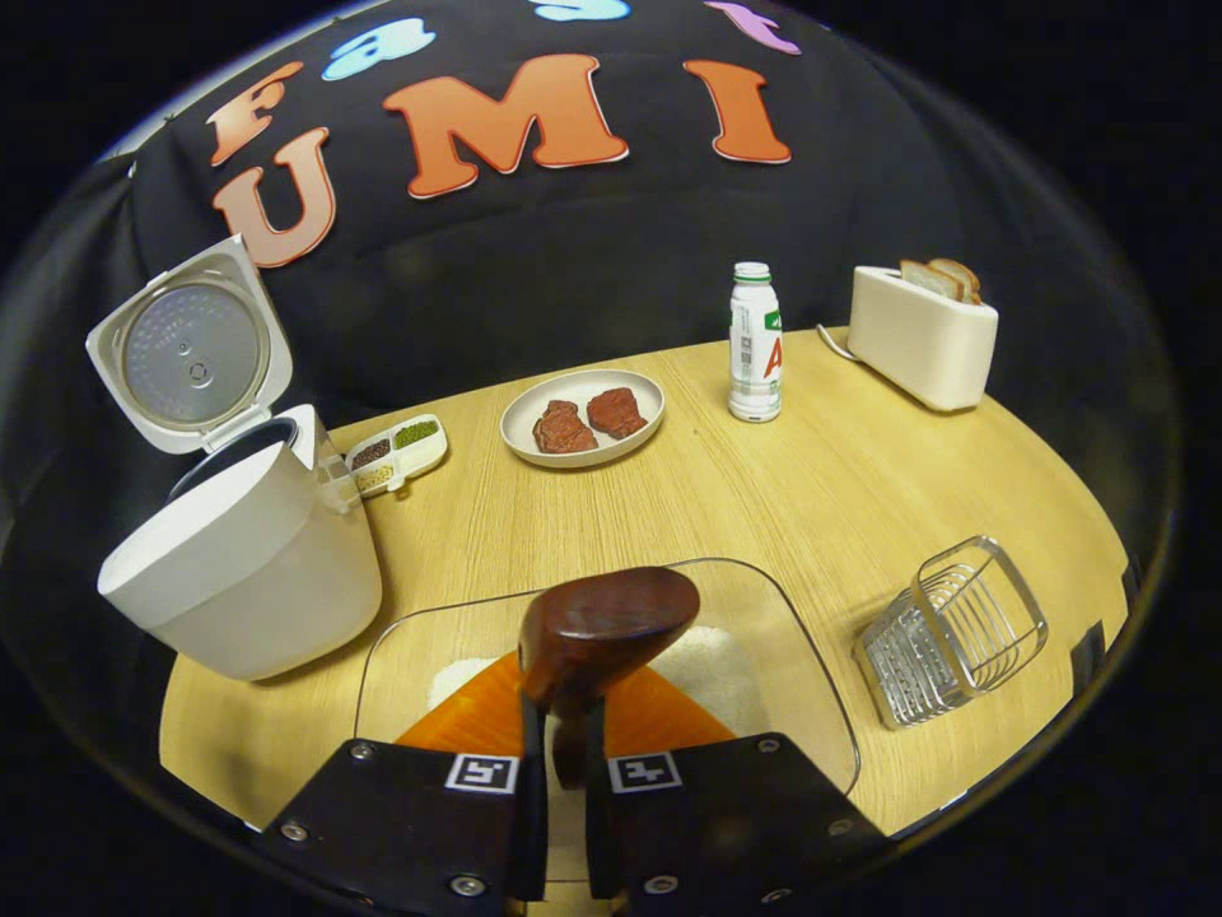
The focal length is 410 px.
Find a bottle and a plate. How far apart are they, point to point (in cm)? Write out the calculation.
Bottle: pixel (756, 316), depth ≈ 35.6 cm
Plate: pixel (575, 386), depth ≈ 57.2 cm
Offset across the image ≈ 18.4 cm
Depth offset = 57.2 - 35.6 = 21.6 cm
Distance = √(offset across the image² + depth offset²) = √(18.4² + 21.6²) = 28.4 cm
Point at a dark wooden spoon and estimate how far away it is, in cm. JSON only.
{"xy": [598, 653], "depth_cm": 6.9}
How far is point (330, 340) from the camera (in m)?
0.651
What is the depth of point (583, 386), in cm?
56.9
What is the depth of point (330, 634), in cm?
25.4
